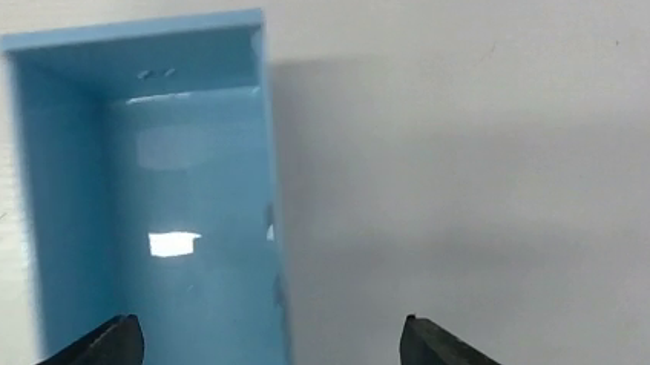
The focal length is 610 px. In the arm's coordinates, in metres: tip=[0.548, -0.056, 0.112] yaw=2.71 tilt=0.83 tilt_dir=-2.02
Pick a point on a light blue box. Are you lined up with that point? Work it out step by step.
Light blue box: at (144, 129)
Where the gripper would land if it went straight down: (267, 290)
Offset right in the image ≈ -0.050 m
Offset up in the image ≈ 0.065 m
Image right, in the arm's axes = (cos(yaw), sin(yaw)) = (cos(2.71), sin(2.71)) = (-0.908, 0.418)
Image up, in the arm's axes = (-sin(yaw), cos(yaw)) = (-0.418, -0.908)
Move = offset right × image right + offset up × image up = -0.050 × (-0.908, 0.418) + 0.065 × (-0.418, -0.908) = (0.018, -0.080) m
Goal = tip + move = (0.548, -0.056) + (0.018, -0.080) = (0.566, -0.136) m
Length of the move = √(0.018² + (-0.080)²) = 0.082 m
Lined up (within 0.02 m)? 0.082 ≥ 0.02, so no
